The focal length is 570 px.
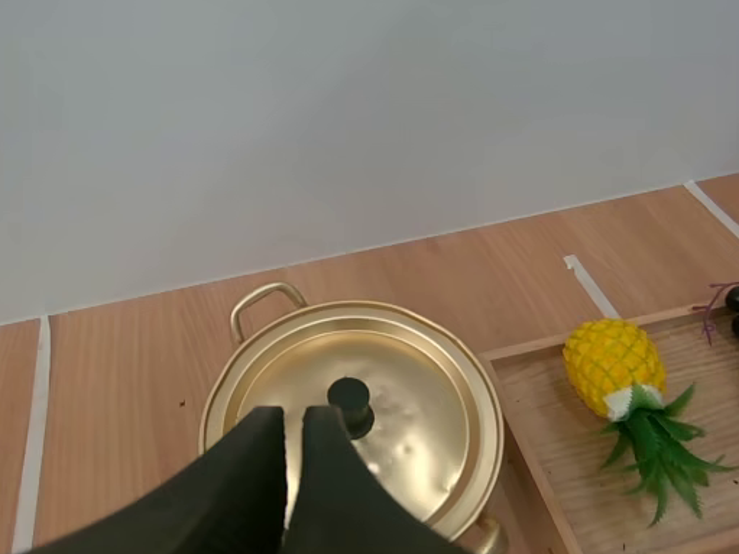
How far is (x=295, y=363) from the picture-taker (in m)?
0.347

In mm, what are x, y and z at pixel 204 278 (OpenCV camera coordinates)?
(-143, 1, 485)

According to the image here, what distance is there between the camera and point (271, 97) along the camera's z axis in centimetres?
38.0

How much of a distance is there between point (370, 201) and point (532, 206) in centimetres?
16.4

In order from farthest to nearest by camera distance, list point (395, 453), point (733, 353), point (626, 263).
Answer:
point (626, 263)
point (733, 353)
point (395, 453)

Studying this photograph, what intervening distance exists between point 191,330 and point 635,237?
1.317ft

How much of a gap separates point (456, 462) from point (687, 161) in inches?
16.41

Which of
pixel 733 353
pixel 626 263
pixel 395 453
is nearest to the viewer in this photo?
pixel 395 453

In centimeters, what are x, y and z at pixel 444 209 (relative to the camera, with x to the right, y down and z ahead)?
(6.7, -6.0, 50.6)

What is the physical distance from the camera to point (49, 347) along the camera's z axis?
17.40 inches

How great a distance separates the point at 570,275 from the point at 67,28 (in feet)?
1.343

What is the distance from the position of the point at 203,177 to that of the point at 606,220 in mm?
368

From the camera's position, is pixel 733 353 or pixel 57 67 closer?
pixel 57 67

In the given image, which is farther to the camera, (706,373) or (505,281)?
(505,281)

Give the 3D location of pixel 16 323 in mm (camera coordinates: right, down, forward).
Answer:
(-295, 39, 459)

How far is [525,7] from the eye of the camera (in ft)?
1.259

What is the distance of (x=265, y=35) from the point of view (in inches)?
13.69

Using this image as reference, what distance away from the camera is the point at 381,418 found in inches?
12.34

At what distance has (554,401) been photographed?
396 mm

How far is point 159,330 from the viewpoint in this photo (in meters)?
0.453

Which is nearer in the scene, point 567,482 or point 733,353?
point 567,482

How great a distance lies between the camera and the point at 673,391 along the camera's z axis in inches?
15.75

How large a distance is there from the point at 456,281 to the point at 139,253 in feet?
0.861
